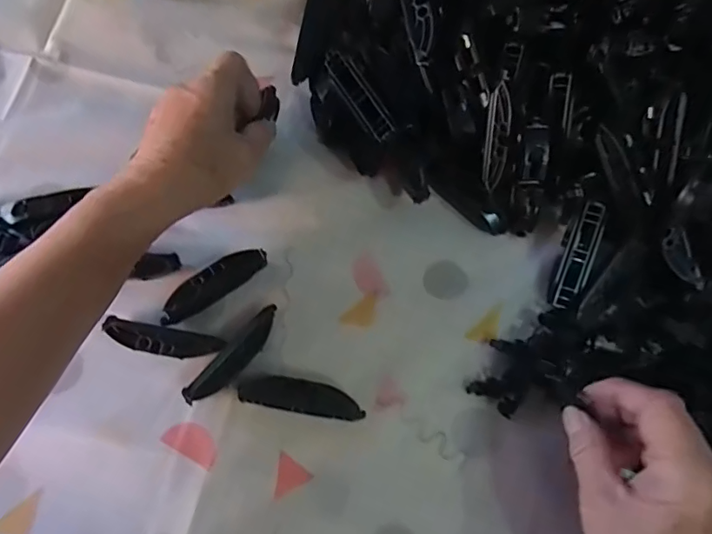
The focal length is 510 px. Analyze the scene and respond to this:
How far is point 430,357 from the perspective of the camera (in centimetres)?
35.5

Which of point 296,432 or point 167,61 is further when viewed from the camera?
point 167,61

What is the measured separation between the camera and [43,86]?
391 mm

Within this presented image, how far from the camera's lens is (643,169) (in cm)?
35.6

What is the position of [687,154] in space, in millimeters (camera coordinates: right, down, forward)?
(216, -73, 344)

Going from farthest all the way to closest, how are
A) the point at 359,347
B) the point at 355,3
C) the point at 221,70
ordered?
the point at 355,3 → the point at 359,347 → the point at 221,70

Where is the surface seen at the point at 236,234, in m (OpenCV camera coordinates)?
(-0.087, -0.024, 0.369)

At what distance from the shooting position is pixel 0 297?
241 mm

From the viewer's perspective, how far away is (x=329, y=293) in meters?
0.361

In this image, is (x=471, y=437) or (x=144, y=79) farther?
(x=144, y=79)

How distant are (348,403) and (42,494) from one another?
0.202 m

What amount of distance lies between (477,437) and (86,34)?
42.6 cm

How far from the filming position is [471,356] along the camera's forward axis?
1.168 ft

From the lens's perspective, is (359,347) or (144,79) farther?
(144,79)

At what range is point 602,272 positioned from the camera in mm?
361

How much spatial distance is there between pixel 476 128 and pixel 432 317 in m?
0.135

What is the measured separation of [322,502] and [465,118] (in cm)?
27.3

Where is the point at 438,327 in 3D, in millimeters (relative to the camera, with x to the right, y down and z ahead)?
(58, 43, 362)

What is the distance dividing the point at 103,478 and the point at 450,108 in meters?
0.336

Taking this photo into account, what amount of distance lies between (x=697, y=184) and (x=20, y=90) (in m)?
0.491

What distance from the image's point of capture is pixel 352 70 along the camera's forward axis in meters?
0.349

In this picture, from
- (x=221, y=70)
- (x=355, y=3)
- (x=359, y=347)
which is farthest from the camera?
(x=355, y=3)

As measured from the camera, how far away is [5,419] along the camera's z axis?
0.253m
